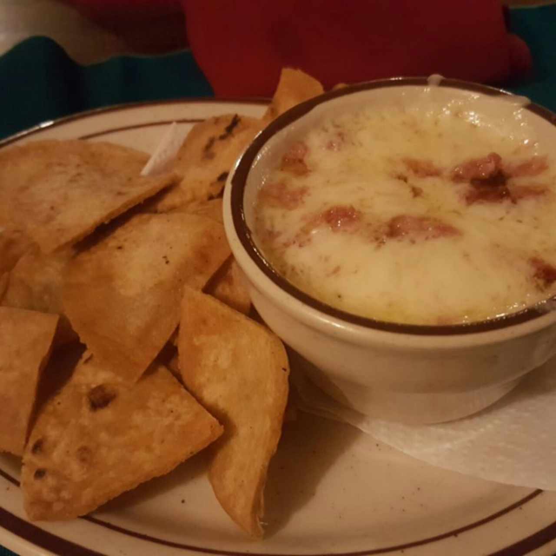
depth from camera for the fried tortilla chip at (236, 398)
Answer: 11.7 inches
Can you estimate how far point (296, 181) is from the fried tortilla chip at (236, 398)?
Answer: 2.6 inches
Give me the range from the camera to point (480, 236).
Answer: 11.2 inches
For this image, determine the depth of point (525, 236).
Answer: 11.3 inches
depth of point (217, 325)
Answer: 11.9 inches
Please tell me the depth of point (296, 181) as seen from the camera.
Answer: 12.2 inches
